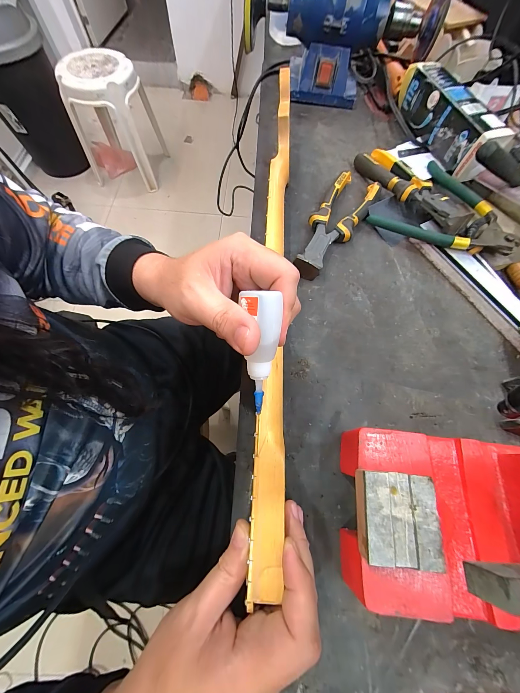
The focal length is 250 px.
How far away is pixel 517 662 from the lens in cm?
20.9

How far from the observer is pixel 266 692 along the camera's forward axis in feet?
0.463

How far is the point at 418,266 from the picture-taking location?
364 millimetres

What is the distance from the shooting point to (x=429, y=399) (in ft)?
0.948

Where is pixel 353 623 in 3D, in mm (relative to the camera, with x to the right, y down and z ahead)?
(79, 233, 214)

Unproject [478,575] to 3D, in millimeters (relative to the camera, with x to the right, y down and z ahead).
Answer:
(76, 80, 89)

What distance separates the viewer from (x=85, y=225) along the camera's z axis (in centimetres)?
31.1

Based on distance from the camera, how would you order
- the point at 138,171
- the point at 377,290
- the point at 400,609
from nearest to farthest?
the point at 400,609
the point at 377,290
the point at 138,171

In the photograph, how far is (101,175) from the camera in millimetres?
1531

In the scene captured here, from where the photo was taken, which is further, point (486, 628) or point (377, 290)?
point (377, 290)

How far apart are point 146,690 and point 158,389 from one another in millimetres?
314

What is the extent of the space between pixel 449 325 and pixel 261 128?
46.4cm

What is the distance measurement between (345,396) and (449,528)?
0.135 meters

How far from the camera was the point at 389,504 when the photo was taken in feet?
0.617

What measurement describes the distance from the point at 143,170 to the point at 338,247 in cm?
155.3

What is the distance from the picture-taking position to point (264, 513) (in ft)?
0.622

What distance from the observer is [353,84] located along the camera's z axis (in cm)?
50.7

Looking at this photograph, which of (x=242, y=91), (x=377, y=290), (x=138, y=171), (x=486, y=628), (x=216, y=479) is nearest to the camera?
(x=486, y=628)

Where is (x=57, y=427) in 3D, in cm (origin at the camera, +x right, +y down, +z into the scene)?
(-20.0, 8.0, 25.2)

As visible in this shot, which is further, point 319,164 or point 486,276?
point 319,164

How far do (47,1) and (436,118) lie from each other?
2671 millimetres

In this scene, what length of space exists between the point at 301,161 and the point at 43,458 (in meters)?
0.542

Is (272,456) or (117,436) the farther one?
(117,436)
